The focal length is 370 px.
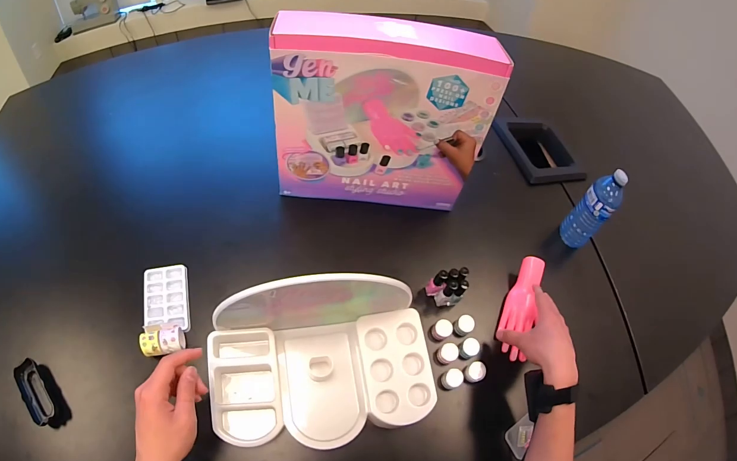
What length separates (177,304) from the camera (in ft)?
1.573

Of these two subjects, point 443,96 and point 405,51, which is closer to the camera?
point 405,51

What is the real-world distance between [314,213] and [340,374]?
0.948 ft

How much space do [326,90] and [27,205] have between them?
7.924ft

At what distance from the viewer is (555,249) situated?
26.40 inches

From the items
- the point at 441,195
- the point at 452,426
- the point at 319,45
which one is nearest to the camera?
the point at 319,45

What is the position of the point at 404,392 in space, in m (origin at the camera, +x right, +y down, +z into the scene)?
(0.054, 0.205, 0.435)

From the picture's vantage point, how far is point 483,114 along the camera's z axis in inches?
18.88

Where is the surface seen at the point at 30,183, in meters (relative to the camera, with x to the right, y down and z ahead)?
(-2.154, -0.313, 1.592)

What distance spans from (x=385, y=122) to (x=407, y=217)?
0.217 m

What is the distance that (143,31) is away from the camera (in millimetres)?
1827

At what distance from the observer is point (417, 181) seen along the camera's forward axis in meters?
0.595

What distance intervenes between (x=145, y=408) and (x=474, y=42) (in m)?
0.573

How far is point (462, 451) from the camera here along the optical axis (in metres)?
0.445

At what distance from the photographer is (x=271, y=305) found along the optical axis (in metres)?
0.476

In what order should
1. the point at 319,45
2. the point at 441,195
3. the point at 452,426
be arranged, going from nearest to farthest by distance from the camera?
the point at 319,45 → the point at 452,426 → the point at 441,195

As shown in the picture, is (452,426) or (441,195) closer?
(452,426)

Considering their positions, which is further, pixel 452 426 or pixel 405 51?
pixel 452 426

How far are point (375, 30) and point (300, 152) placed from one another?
22.2 cm

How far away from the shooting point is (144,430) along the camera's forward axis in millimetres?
277

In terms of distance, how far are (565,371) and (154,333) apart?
0.541 meters

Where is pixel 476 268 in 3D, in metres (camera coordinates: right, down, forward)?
(0.191, 0.065, 0.620)

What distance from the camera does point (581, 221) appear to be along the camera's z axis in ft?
2.052
